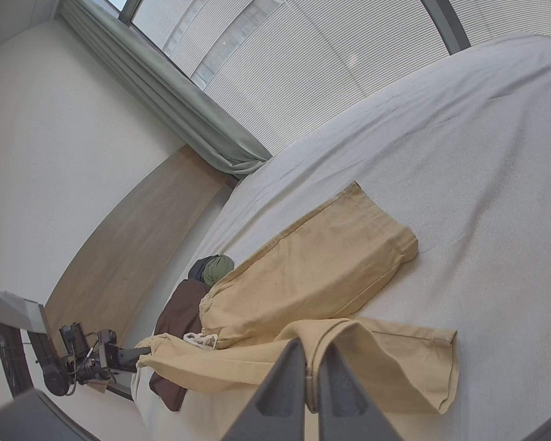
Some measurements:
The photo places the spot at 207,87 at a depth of 119.3 cm.
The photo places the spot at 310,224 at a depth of 39.8 cm.
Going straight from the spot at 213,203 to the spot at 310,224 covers 109.9 cm.
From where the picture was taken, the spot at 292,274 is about 34.2 cm away.
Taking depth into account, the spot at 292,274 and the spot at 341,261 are 10.2 cm apart.
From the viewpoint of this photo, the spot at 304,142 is 100.7 cm away.
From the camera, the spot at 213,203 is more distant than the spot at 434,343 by 124.7 cm.
